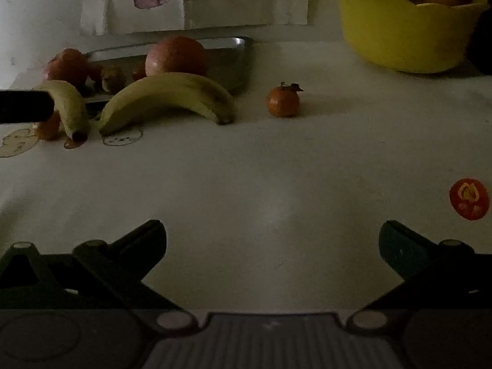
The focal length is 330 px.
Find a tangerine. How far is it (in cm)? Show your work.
Position in the image: (282, 100)
Edges: (283, 118), (285, 82)
Apparent span = √((285 − 283)² + (118 − 82)²) = 36 px
True span ≈ 3.3 cm
Distance from the camera = focal length × true span ÷ apparent span = 330 × 3.3 ÷ 36 = 30.2 cm
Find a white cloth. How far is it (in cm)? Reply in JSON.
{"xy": [270, 173], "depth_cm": 24.0}
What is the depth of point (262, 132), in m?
0.289
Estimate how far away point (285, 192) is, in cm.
22.1
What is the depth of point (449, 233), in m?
0.178
